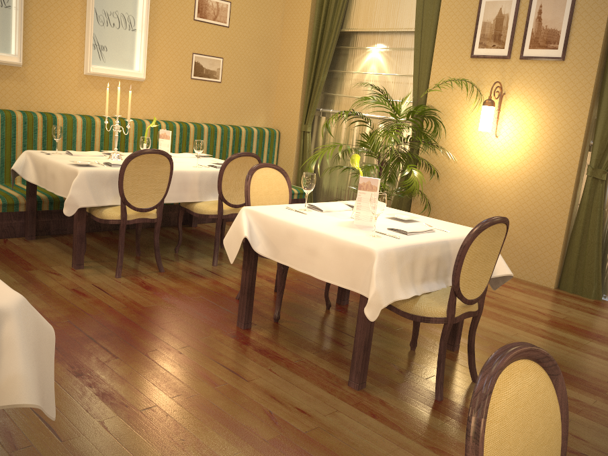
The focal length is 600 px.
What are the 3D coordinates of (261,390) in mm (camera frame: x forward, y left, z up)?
(2919, 206, -792)

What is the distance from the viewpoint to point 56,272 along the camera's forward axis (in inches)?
169

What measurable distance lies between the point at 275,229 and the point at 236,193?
66.3 inches

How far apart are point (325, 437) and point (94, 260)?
282 centimetres

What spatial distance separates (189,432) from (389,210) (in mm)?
2051

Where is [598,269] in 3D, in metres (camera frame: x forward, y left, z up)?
(5.19, -2.57, -0.36)

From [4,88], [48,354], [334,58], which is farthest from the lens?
[334,58]

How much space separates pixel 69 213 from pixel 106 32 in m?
2.76

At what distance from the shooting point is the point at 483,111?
5.42 meters

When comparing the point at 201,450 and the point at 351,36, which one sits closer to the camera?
the point at 201,450

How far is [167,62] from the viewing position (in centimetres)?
661

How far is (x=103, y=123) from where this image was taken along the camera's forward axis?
6.05 meters

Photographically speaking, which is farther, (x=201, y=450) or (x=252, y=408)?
(x=252, y=408)

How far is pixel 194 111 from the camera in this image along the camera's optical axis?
700 centimetres

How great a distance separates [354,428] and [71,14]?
496 centimetres

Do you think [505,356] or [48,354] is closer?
[505,356]

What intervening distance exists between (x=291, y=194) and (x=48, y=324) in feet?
8.41

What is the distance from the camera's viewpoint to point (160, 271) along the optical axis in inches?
180

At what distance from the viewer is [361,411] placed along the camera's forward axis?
2827 millimetres

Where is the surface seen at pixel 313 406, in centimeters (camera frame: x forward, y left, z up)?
(282, -4, -84)

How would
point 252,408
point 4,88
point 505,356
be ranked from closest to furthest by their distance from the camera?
point 505,356 → point 252,408 → point 4,88

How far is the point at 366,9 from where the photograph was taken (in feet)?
22.4

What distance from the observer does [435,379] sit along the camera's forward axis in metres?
3.26
